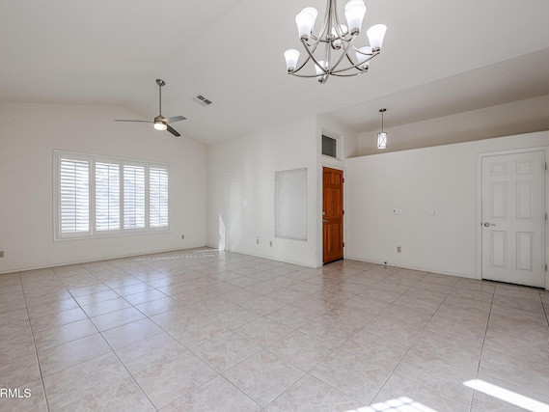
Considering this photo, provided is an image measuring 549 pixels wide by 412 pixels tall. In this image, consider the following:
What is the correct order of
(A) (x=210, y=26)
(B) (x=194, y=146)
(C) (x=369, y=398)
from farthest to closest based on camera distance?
(B) (x=194, y=146)
(A) (x=210, y=26)
(C) (x=369, y=398)

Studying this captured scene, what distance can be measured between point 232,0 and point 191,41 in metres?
0.95

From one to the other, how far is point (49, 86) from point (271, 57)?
3.79 metres

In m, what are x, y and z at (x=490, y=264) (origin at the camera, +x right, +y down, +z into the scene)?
(3.55, 0.97, 4.29)

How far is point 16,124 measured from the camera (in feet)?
15.7

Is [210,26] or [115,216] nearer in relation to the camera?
[210,26]

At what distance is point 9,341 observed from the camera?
2.40 m

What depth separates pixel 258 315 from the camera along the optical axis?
9.75 feet

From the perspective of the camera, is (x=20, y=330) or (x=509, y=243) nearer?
(x=20, y=330)

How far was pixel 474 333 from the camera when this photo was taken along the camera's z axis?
2584mm

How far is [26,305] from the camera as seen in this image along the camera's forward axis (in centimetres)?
324

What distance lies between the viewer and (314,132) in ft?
16.6

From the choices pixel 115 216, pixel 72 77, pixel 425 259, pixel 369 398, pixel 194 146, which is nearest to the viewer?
pixel 369 398

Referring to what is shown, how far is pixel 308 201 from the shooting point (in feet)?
17.1

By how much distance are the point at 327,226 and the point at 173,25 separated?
4246 millimetres

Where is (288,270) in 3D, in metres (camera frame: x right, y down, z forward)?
(0.27, 1.24, 4.96)

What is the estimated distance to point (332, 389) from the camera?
5.91 ft

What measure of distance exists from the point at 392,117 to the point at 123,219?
6.42 metres

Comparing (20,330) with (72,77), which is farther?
(72,77)

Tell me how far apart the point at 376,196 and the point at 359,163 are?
0.83m

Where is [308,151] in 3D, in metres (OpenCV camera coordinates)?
(0.67, -1.11, 5.18)

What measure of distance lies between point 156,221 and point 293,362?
568 cm

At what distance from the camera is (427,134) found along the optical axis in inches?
214
